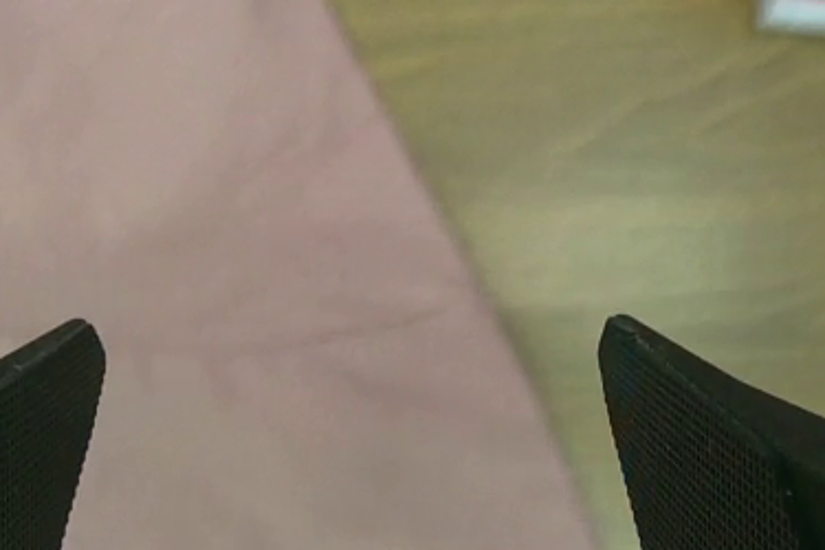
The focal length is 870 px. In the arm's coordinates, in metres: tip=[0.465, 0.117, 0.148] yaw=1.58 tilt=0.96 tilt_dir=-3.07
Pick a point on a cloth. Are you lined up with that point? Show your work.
Cloth: at (117, 122)
Where the gripper would land, going straight down: (398, 319)
Gap right in the picture ≈ -0.094 m
Gap up in the picture ≈ 0.067 m
Picture right, in the arm's axes = (cos(yaw), sin(yaw)) = (cos(1.58), sin(1.58)) = (-0.009, 1.000)
Picture up, in the arm's axes = (-sin(yaw), cos(yaw)) = (-1.000, -0.009)
Move = gap right × picture right + gap up × picture up = -0.094 × (-0.009, 1.000) + 0.067 × (-1.000, -0.009) = (-0.066, -0.095) m
Goal = tip + move = (0.465, 0.117) + (-0.066, -0.095) = (0.399, 0.022) m
Length of the move = √((-0.066)² + (-0.095)²) = 0.116 m
Lined up (within 0.02 m)? 0.116 ≥ 0.02, so no
